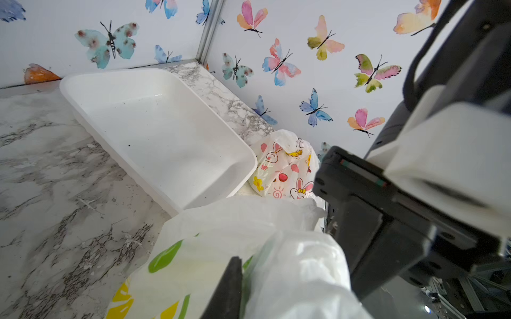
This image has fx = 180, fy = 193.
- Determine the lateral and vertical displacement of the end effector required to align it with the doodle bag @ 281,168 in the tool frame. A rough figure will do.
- Aligning the claw with the doodle bag @ 281,168 in gripper coordinates takes 65 millimeters to the right and 144 millimeters down.
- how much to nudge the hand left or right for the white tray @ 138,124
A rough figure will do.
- The side-to-side move that centers the gripper on the white tray @ 138,124 is 277 millimeters to the left.
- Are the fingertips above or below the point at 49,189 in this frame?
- The fingertips appear below the point at 49,189 in the frame.
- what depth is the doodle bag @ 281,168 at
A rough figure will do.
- The distance from the camera to the doodle bag @ 281,168 is 484 millimeters.
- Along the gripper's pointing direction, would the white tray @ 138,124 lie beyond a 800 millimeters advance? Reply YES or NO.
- NO
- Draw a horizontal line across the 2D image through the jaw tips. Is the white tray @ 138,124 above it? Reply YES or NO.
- YES.
